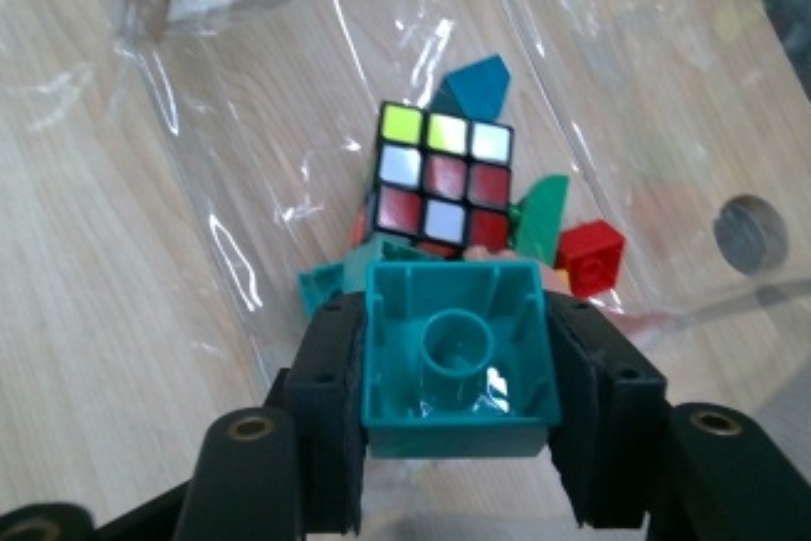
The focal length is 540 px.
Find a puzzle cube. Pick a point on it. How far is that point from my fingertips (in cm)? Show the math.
Where the fingertips would meet: pixel (450, 328), depth ≈ 11.2 cm
Puzzle cube: pixel (438, 196), depth ≈ 21.0 cm
Ahead = object depth − fingertip depth = 21.0 − 11.2 = 9.8 cm
Right of the fingertips ≈ 0.3 cm
Down from the fingertips ≈ -4.6 cm
Straight-line distance = √(ahead² + right² + down²) = √(9.8² + 0.3² + (-4.6)²) = 10.8 cm
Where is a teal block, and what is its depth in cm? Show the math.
Location: (471, 92)
Opposite edges: (444, 79), (504, 91)
Apparent size = √((504 − 444)² + (91 − 79)²) = 61 px
True size ≈ 2.9 cm
Depth = focal length × true size ÷ apparent size = 540 × 2.9 ÷ 61 = 25.7 cm
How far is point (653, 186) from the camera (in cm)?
30.0
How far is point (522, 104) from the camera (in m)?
0.29
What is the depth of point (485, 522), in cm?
25.3
